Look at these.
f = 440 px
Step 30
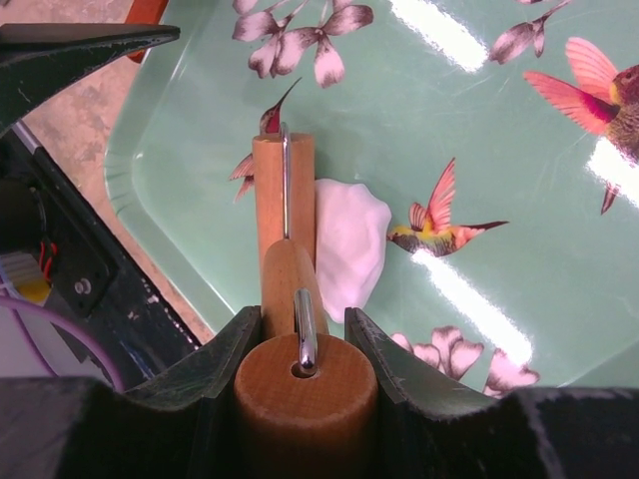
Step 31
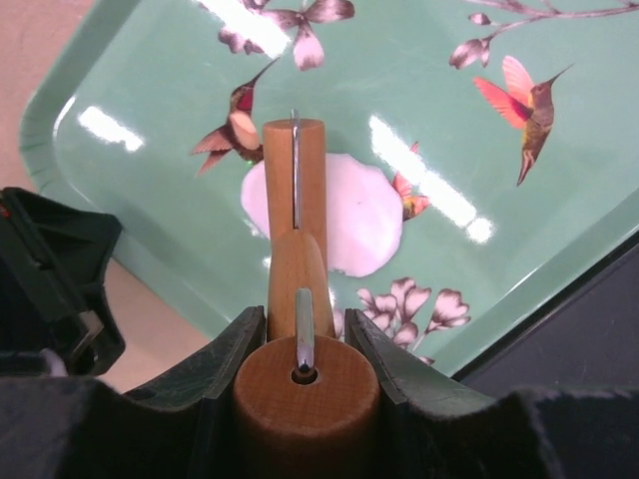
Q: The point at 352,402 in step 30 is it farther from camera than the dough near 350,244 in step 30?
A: no
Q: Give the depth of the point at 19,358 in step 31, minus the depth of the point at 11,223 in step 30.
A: -17.3cm
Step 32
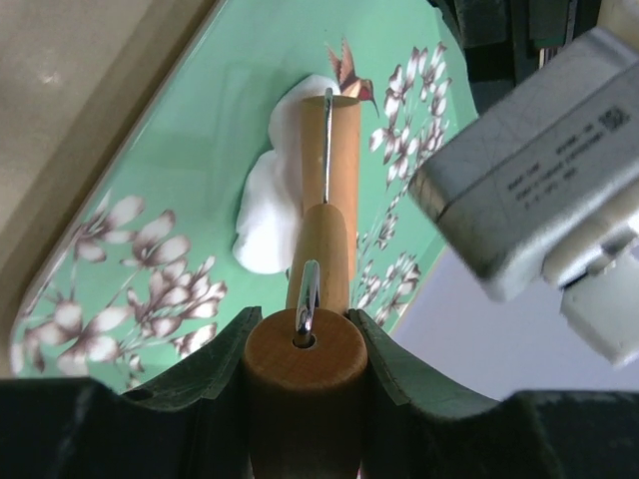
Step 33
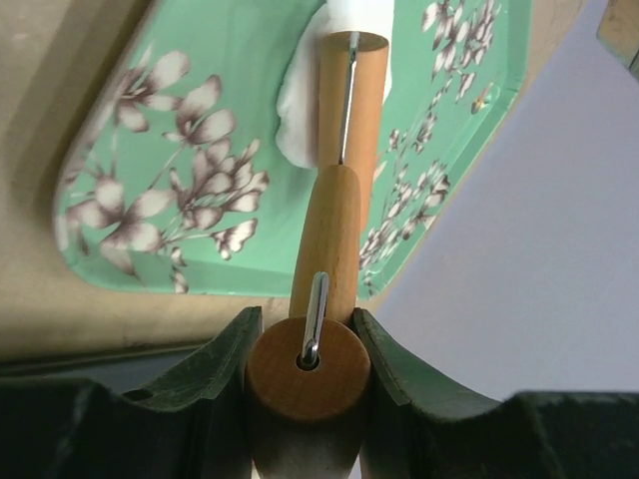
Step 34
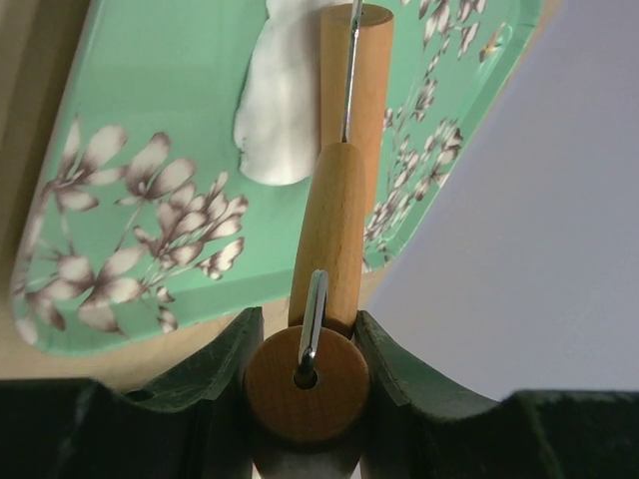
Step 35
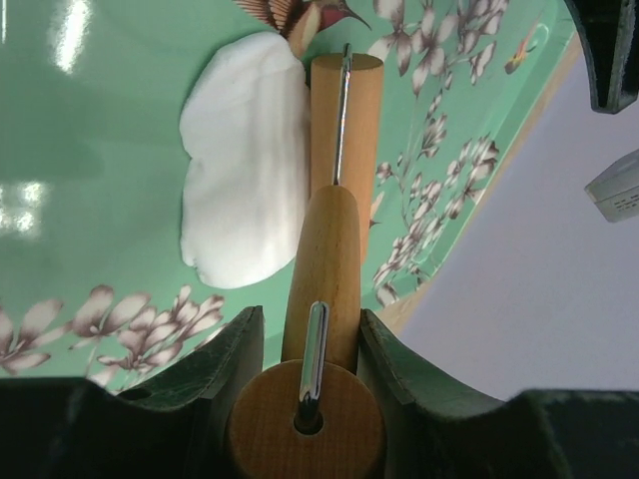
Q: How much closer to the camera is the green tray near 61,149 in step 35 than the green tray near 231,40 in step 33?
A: 3.7cm
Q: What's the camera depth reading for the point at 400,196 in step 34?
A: 45.5cm
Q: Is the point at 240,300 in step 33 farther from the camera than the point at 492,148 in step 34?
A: no
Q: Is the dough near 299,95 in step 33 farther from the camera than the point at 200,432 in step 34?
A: yes
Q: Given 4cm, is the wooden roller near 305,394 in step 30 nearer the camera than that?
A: no
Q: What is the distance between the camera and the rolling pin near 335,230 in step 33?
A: 16.9cm
